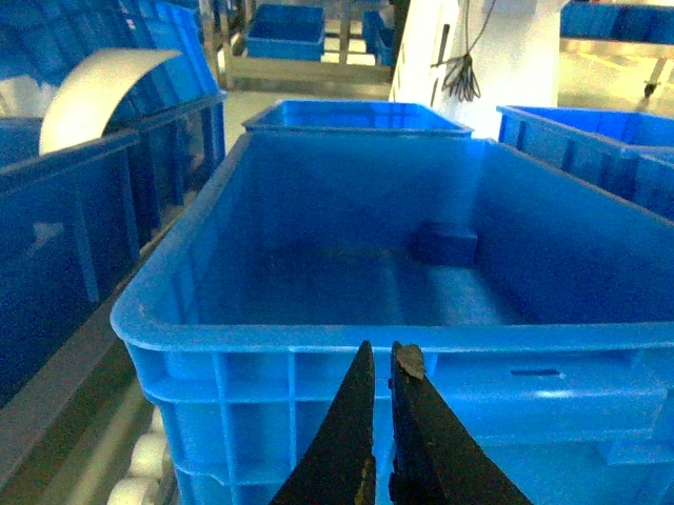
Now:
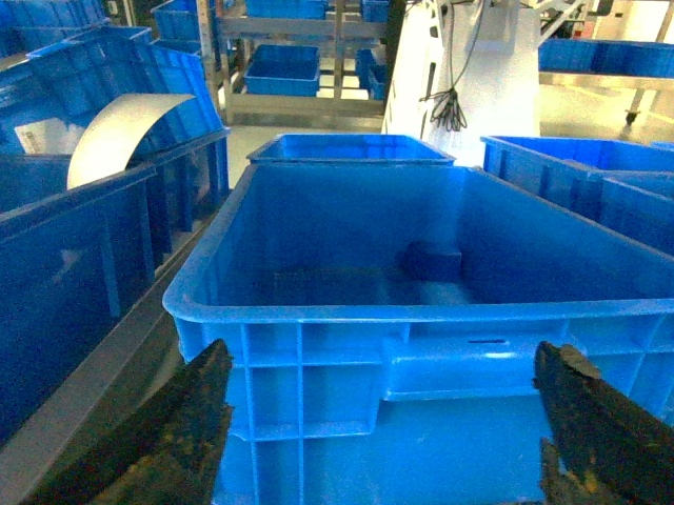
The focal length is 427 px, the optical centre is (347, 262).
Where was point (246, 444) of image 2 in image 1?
[225, 489]
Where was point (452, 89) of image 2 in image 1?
[467, 55]
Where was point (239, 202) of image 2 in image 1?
[228, 176]
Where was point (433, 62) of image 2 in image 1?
[447, 24]
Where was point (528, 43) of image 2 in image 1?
[550, 4]
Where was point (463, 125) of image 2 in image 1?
[477, 94]
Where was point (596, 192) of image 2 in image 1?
[630, 169]
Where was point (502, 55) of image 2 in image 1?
[523, 17]
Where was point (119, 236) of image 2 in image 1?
[96, 211]
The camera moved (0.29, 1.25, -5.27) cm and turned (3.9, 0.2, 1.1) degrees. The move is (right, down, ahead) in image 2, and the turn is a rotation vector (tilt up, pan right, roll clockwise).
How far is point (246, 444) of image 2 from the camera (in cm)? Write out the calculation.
Same point in image 1: (225, 489)
Lens distortion: small
Without the rotation = (225, 489) rotated by (-3.9, -0.2, -1.1) degrees = (223, 530)
Shift in y = 530 − 444 = 86 px
Pixels from centre = 530 − 262 = 268 px
Depth = (focal length × move down − pixels from centre × move ahead) ÷ shift = (427 × 1.25 − 268 × (-5.27)) ÷ 86 = (533.75 − (-1412.36)) ÷ 86 = 1946.11 ÷ 86 = 22.6 cm
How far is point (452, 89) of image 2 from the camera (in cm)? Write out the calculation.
Same point in image 1: (467, 55)
Lens distortion: small
Without the rotation = (467, 55) rotated by (-3.9, -0.2, -1.1) degrees = (458, 88)
Shift in x = 458 − 452 = 6 px, too small to triangulate
Depth ≈ 128.3 cm
